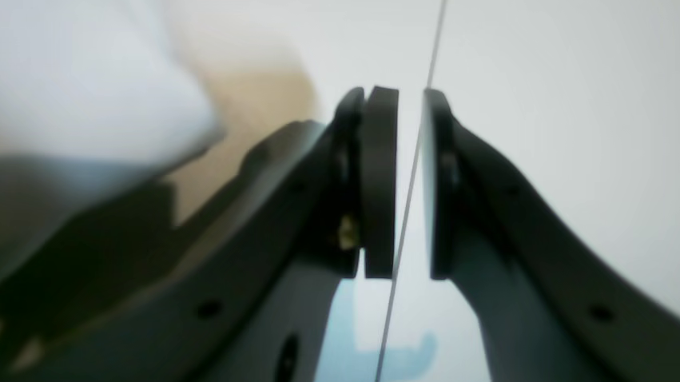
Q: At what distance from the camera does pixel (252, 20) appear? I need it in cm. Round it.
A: 14
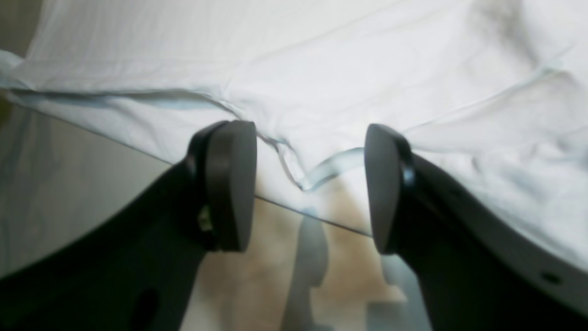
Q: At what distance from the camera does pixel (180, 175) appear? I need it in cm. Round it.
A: 8
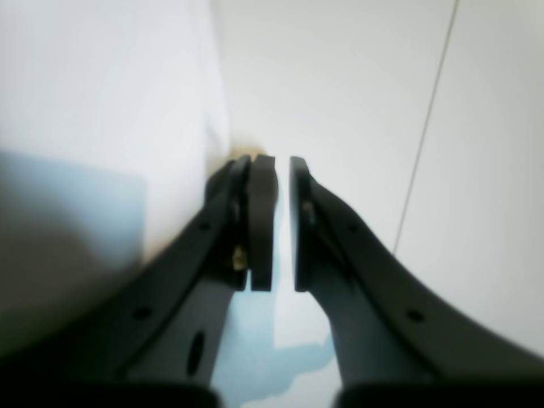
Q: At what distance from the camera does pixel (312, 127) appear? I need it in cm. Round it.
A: 13
